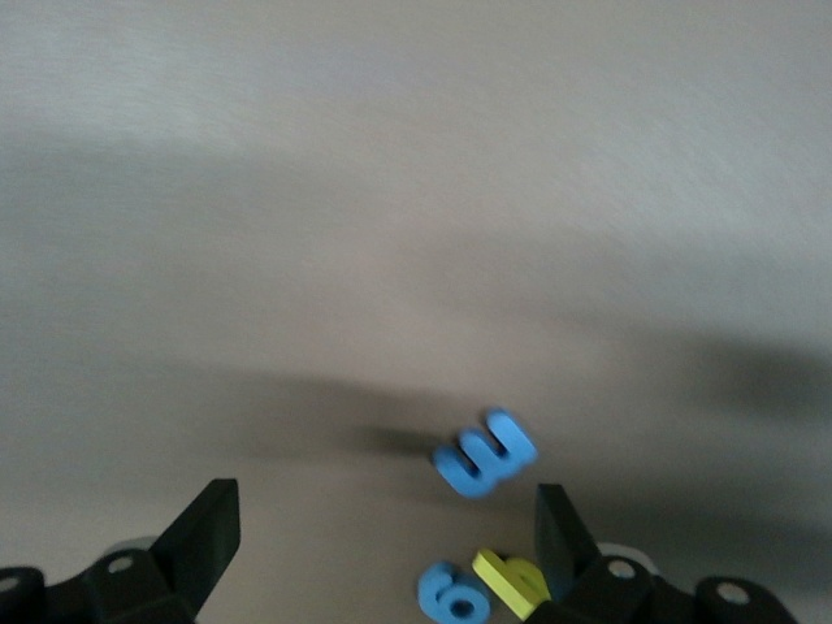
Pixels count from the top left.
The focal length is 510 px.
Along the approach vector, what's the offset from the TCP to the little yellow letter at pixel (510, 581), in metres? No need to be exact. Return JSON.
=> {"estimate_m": 0.04}
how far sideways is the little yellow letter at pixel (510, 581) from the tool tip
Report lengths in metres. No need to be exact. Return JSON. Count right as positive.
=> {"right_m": 0.05}
